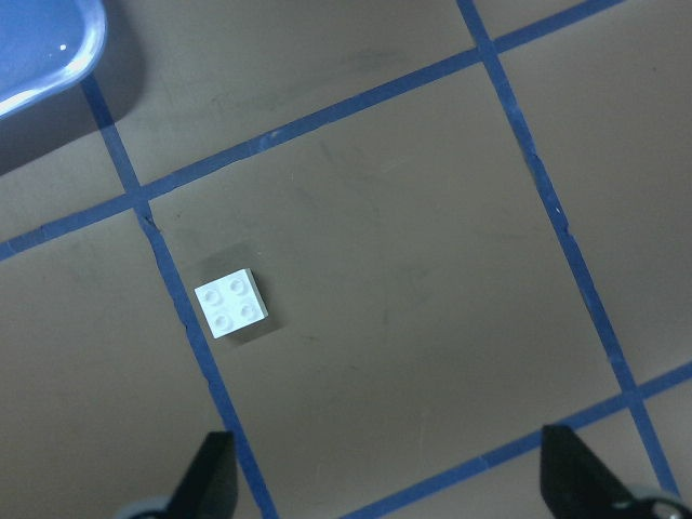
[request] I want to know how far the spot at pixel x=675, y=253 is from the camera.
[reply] 12.5 inches.
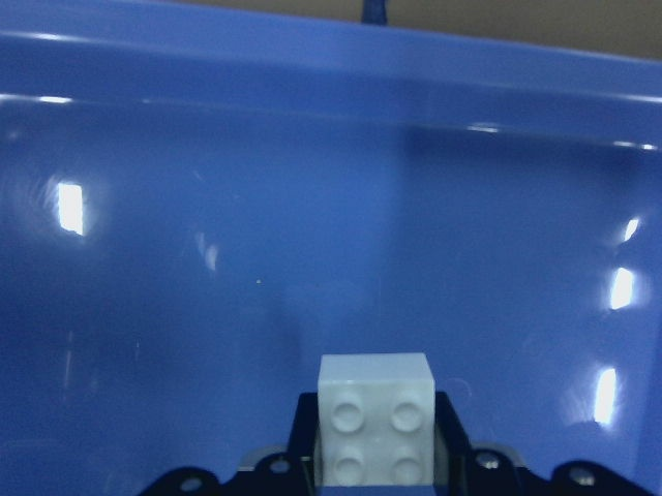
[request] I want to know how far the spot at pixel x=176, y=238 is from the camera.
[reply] 6.7 inches.
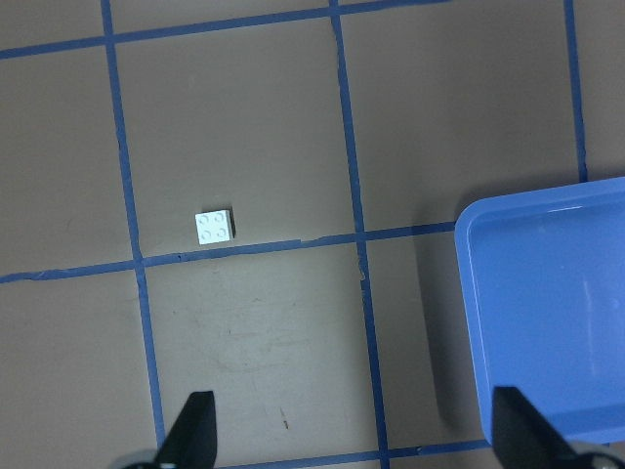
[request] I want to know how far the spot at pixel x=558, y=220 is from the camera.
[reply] 18.9 inches.
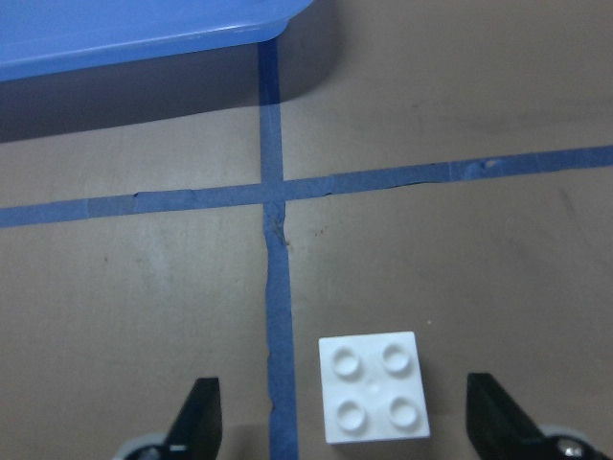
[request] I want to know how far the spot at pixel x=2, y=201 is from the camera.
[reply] 8.1 inches.
